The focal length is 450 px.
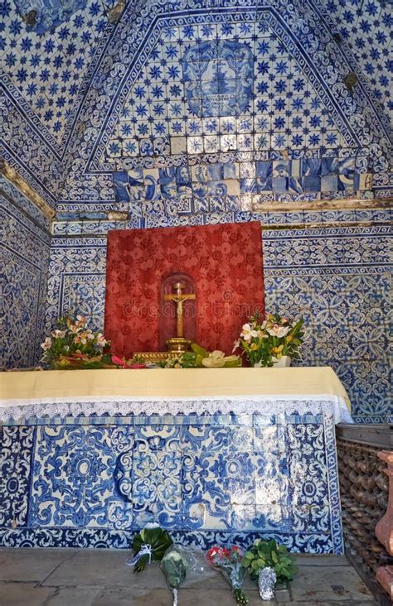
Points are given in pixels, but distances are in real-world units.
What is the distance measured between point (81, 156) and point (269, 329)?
3.43m

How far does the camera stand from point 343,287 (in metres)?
5.39

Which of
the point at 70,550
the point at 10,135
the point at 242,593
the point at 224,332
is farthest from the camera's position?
the point at 224,332

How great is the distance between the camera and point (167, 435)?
332cm

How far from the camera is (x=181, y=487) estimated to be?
3217 mm

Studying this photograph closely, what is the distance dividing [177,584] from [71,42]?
16.2 ft

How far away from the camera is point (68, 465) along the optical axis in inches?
131

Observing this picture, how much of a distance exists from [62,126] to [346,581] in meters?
5.09

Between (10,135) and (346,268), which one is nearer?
(10,135)

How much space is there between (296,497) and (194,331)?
8.49 feet

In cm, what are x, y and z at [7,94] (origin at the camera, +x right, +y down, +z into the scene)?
(-181, -199, 430)

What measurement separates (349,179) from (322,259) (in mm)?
1065

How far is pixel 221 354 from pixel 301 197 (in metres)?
2.87

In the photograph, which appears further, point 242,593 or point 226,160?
point 226,160

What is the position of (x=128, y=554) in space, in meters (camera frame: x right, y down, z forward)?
(-0.46, 1.70, 3.04)

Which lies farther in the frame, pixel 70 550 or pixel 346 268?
pixel 346 268

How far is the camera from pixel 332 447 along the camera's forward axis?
321cm

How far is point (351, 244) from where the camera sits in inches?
217

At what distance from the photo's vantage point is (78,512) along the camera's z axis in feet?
10.6

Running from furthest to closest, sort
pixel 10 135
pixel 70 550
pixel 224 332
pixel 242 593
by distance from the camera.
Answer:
pixel 224 332
pixel 10 135
pixel 70 550
pixel 242 593

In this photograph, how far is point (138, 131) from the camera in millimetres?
5531

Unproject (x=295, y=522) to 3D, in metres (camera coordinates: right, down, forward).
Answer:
(0.68, 1.52, 3.11)

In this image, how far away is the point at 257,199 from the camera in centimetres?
572
